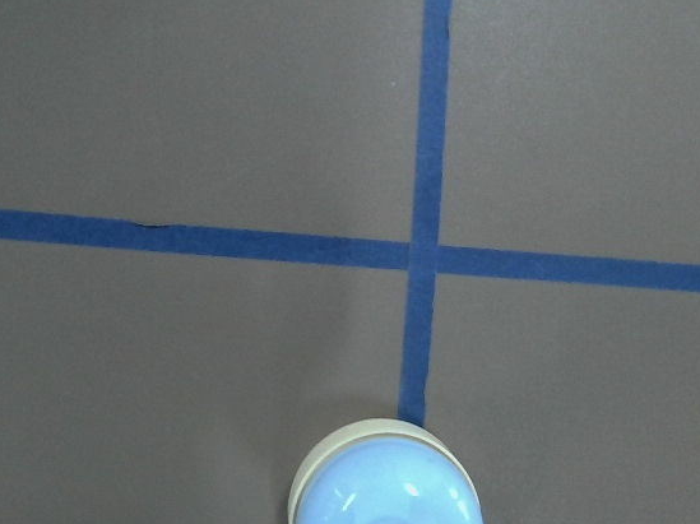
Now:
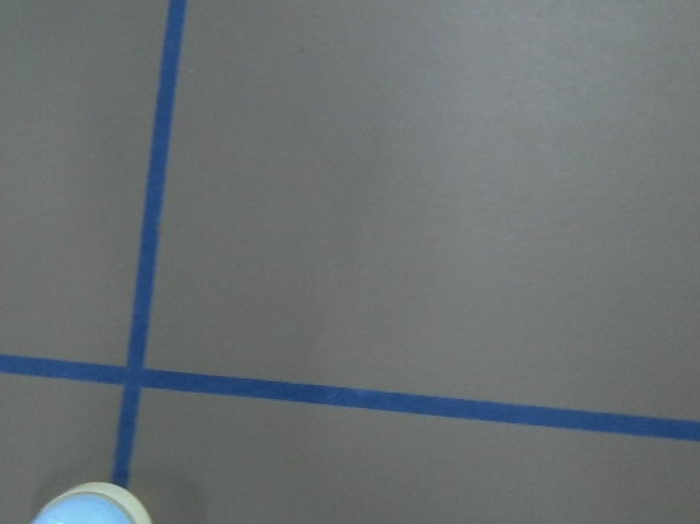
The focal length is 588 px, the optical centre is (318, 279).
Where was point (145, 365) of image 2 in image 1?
[442, 240]
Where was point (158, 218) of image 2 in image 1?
[454, 11]
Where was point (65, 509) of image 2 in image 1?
[379, 461]
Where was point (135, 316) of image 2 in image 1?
[423, 165]
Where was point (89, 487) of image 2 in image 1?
[379, 427]
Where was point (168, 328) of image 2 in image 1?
[476, 182]
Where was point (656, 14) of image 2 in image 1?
out of view
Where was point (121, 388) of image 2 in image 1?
[406, 274]
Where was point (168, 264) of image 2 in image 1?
[472, 84]
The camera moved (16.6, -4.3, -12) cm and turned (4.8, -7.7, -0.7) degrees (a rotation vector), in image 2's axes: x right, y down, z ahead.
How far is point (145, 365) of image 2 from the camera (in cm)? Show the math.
Same point in image 1: (442, 240)
Lens distortion: small
Corrected for the turn = (442, 240) rotated by (-4.8, 7.7, 0.7) degrees = (527, 291)
Disparity in x = 527 - 145 = 382 px
Pixels from centre = 527 - 318 = 209 px
Depth = (focal length · move right - pixels from centre · move ahead) / disparity = (588 · 16.6 - 209 · (-12)) / 382 = (9760.8 - (-2508)) / 382 = 12268.8 / 382 = 32.1 cm
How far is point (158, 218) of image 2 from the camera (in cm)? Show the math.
Same point in image 1: (454, 11)
Lens distortion: small
Corrected for the turn = (454, 11) rotated by (-4.8, 7.7, 0.7) degrees = (537, 61)
Disparity in x = 537 - 158 = 379 px
Pixels from centre = 537 - 318 = 219 px
Depth = (focal length · move right - pixels from centre · move ahead) / disparity = (588 · 16.6 - 219 · (-12)) / 379 = (9760.8 - (-2628)) / 379 = 12388.8 / 379 = 32.7 cm
